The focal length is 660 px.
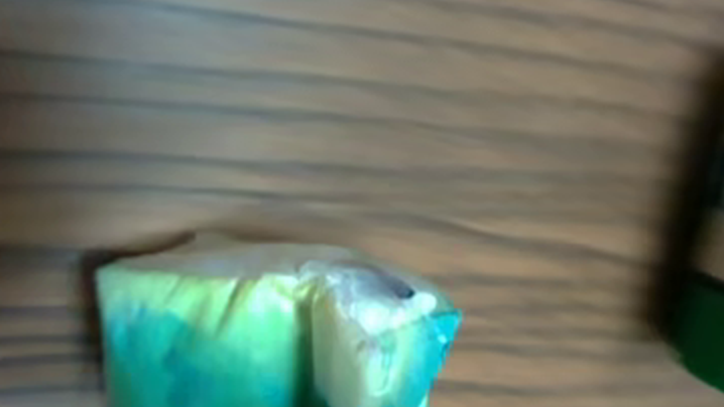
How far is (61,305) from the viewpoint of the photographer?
0.104 metres

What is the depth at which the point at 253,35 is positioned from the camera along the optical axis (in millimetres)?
111

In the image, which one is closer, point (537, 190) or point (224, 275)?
point (224, 275)

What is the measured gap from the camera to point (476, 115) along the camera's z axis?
13.7cm

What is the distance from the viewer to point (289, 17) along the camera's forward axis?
0.373 feet

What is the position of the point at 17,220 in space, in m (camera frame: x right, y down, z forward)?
(-0.051, 0.003, 0.099)

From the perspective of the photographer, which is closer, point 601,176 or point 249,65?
point 249,65

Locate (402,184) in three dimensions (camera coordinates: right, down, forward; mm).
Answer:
(8, -4, 131)

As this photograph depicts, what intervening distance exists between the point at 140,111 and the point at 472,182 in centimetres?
6.9

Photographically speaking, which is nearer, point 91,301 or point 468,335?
point 91,301

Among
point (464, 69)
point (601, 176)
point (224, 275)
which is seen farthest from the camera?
point (601, 176)

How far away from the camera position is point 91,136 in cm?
10.2

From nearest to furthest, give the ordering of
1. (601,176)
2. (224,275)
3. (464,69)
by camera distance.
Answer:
1. (224,275)
2. (464,69)
3. (601,176)

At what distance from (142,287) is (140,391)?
0.016 meters

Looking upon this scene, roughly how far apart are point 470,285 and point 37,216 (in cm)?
8.7

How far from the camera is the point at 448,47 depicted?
0.428 feet

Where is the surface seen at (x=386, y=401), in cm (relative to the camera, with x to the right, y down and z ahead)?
(0.3, 2.4, 7.9)

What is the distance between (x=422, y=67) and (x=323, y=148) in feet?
0.086

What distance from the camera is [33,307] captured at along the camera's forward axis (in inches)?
4.00

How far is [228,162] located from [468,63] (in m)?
0.054

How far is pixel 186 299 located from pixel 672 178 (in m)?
0.135

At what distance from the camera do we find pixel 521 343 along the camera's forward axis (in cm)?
15.5

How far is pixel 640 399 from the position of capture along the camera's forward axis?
0.182 metres
